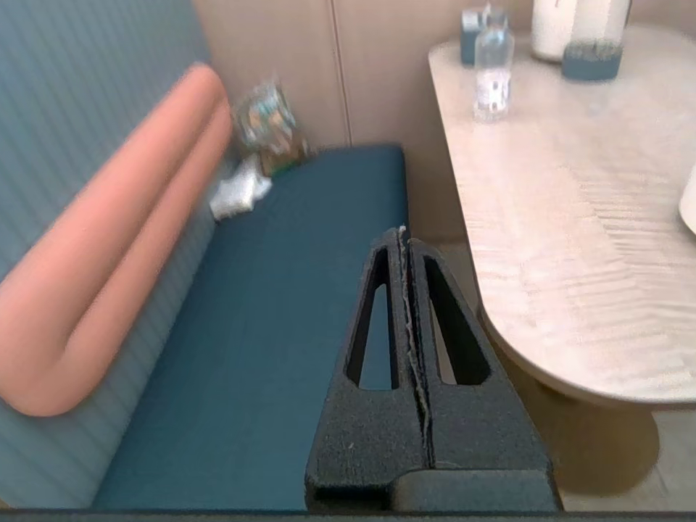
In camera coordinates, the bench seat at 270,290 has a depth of 102.7 cm.
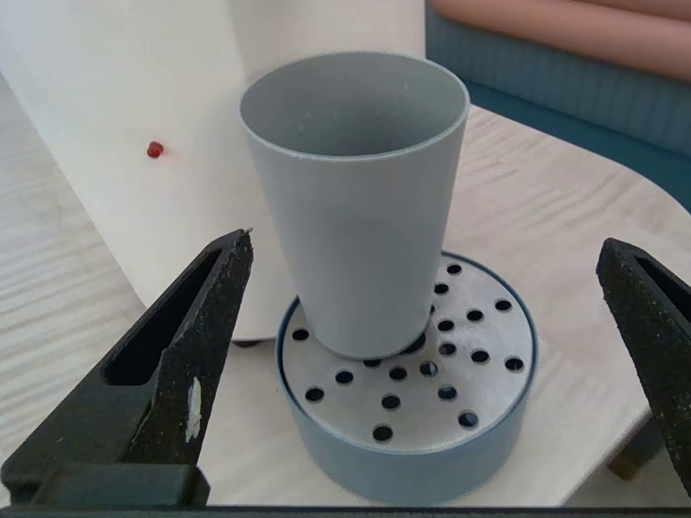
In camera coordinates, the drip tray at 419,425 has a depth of 19.0 cm.
